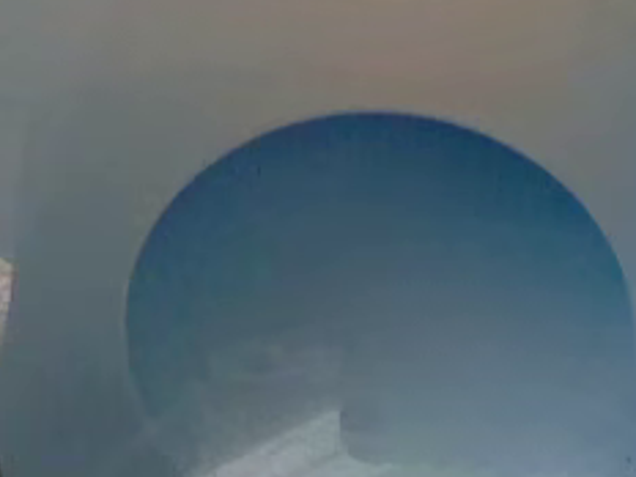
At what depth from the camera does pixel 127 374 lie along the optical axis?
0.272 feet

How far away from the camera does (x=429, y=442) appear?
0.082 metres

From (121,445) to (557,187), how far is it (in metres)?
0.047

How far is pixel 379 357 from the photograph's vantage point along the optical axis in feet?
0.260

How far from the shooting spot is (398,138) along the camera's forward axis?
7.2 cm

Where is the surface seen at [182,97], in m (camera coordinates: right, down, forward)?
(-0.011, -0.011, 0.073)

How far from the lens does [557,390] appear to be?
3.09 inches

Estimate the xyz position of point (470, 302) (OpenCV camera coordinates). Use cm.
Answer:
(1.3, 0.6, 7.6)

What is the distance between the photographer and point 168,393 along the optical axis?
0.273ft

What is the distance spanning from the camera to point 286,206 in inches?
2.96

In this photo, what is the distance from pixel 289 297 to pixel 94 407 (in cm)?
2.2

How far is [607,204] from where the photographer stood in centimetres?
7.2

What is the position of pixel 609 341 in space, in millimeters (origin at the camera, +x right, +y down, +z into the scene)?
(26, 9, 76)

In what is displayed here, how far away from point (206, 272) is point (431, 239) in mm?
20

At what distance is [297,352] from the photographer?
0.263 ft
